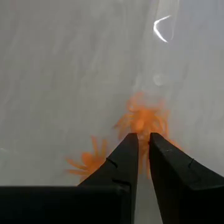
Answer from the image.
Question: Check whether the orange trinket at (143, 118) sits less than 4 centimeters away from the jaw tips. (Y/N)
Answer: Y

